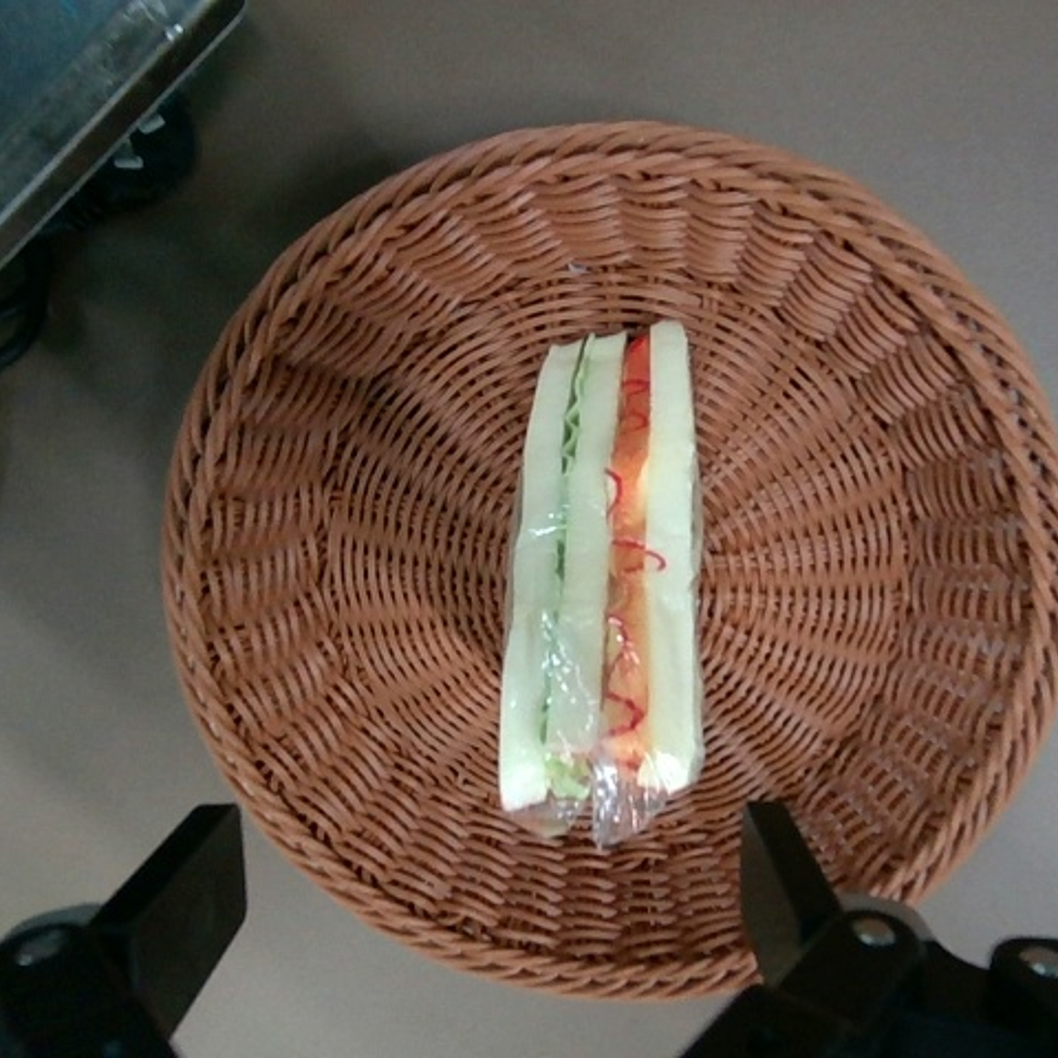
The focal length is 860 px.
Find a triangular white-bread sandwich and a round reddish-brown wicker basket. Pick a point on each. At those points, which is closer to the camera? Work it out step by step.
Triangular white-bread sandwich: pixel (602, 591), depth ≈ 22.6 cm
Round reddish-brown wicker basket: pixel (884, 375), depth ≈ 27.6 cm
Compare the depths: 22.6 < 27.6
Closer: triangular white-bread sandwich
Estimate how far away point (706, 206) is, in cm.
25.3
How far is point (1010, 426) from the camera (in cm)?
24.9
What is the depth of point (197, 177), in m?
0.304
